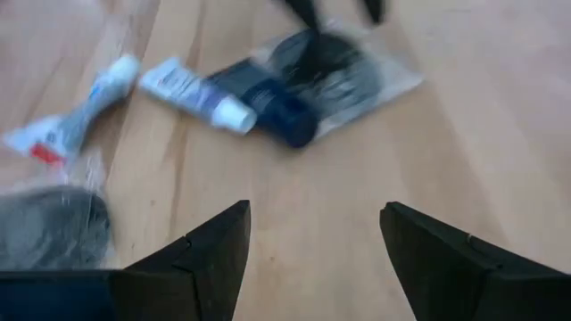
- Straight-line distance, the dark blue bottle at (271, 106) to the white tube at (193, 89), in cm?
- 5.8 centimeters.
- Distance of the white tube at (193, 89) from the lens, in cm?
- 19.9 centimeters.
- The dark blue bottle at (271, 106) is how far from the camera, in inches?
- 7.2 inches.
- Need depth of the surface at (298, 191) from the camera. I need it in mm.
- 177 millimeters.
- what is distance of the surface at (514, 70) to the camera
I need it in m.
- 0.235 meters.
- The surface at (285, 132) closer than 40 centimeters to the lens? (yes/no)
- Yes.
